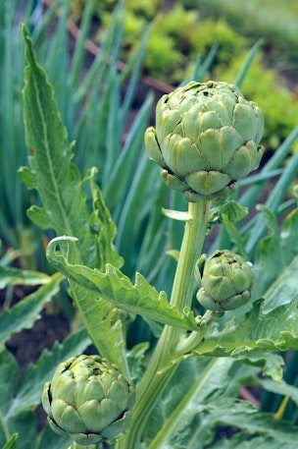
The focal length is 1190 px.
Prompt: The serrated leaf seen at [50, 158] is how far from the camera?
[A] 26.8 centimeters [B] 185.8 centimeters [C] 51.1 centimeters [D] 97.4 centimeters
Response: D

